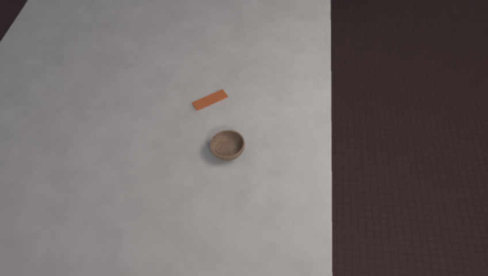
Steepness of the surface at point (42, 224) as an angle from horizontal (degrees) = 0 degrees
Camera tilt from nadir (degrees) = 38 degrees
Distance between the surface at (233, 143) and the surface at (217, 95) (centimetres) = 12.5 cm
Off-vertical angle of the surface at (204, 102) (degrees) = 89 degrees
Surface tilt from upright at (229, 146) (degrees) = 90 degrees
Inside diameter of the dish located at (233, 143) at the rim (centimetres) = 5.6 cm
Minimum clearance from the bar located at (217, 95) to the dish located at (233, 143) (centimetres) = 8.6 cm
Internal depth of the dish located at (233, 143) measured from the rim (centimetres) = 1.6 cm
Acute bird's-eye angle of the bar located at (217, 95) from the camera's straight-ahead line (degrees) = 65 degrees
